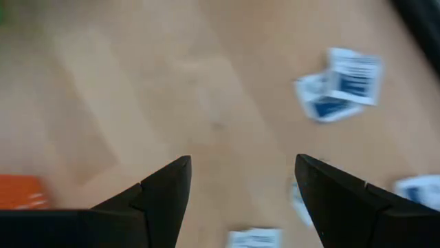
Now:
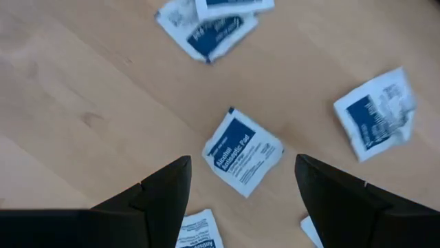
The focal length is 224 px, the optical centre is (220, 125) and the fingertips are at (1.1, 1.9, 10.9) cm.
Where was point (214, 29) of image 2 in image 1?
[330, 103]
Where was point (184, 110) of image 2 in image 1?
[289, 148]
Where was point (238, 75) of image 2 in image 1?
[336, 139]
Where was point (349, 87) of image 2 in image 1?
[407, 174]
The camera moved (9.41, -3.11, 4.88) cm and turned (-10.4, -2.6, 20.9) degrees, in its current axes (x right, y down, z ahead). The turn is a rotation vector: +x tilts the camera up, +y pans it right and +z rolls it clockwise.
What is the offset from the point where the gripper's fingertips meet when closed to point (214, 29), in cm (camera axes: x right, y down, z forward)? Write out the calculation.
In image 1: (330, 103)
Lens distortion: small
Without the rotation = (330, 103) rotated by (10.4, 2.6, -20.9) degrees = (325, 17)
Disparity in x = 325 - 214 = 111 px
Pixels from centre = 325 - 220 = 105 px
Depth = (focal length * move right - pixels from centre * move ahead) / disparity = (224 * 9.41 - 105 * 4.88) / 111 = (2107.84 - 512.4) / 111 = 1595.44 / 111 = 14.4 cm
Right of the camera = (x - centre x) * depth / focal length = (214 - 220) * 14.4 / 224 = -0.4 cm
Down from the camera = (y - centre y) * depth / focal length = (29 - 125) * 14.4 / 224 = -6.2 cm
From the fingertips = (right, down, depth) - fingertips = (-0.4, -6.2, 14.4) - (1.1, 1.9, 10.9) = (-1.5, -8.1, 3.5) cm
Between the fingers? no
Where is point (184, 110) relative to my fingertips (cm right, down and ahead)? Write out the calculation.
In image 1: (289, 148)
Lens distortion: small
Without the rotation = (289, 148) rotated by (10.4, 2.6, -20.9) degrees = (297, 79)
Disparity in x = 297 - 184 = 113 px
Pixels from centre = 297 - 220 = 77 px
Depth = (focal length * move right - pixels from centre * move ahead) / disparity = (224 * 9.41 - 77 * 4.88) / 113 = (2107.84 - 375.76) / 113 = 1732.08 / 113 = 15.3 cm
Right of the camera = (x - centre x) * depth / focal length = (184 - 220) * 15.3 / 224 = -2.5 cm
Down from the camera = (y - centre y) * depth / focal length = (110 - 125) * 15.3 / 224 = -1.0 cm
From the fingertips = (right, down, depth) - fingertips = (-2.5, -1.0, 15.3) - (1.1, 1.9, 10.9) = (-3.6, -2.9, 4.4) cm
Between the fingers? no
